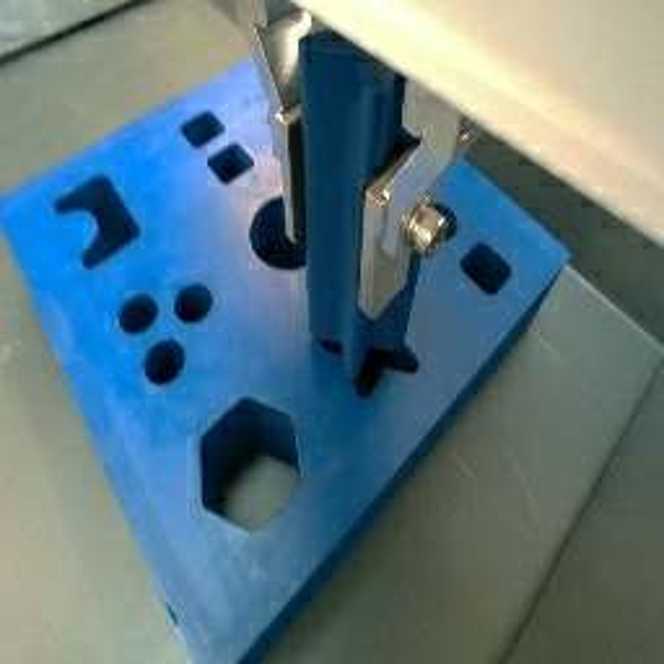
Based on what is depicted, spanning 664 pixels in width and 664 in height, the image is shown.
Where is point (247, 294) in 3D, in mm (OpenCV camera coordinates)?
(-38, -14, 201)

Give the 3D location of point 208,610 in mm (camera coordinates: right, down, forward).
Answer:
(-41, 74, 142)

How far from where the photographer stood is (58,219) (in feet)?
0.721

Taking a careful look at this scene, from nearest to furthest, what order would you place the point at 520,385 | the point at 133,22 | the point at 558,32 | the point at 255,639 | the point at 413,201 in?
1. the point at 558,32
2. the point at 413,201
3. the point at 255,639
4. the point at 520,385
5. the point at 133,22

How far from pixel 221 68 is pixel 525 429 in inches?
13.41

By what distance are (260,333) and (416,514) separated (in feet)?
0.342

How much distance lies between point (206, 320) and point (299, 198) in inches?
3.00

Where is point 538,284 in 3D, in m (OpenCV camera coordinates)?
(0.111, -0.019, 0.208)

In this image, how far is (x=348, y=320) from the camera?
0.521 feet

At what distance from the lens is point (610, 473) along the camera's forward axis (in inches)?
8.16

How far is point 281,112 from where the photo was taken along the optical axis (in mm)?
124

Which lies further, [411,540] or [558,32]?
[411,540]

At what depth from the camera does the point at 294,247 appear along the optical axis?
253 millimetres

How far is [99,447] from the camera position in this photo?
6.53 inches

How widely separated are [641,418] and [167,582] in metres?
0.244

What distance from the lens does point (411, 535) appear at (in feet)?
0.660

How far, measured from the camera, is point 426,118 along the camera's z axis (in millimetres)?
95

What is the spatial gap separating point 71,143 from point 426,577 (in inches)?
13.76

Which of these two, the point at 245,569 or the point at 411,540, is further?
the point at 411,540

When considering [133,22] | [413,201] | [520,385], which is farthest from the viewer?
[133,22]

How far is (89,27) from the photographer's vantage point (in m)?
0.399

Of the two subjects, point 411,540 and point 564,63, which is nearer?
point 564,63

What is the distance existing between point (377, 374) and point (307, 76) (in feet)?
0.337
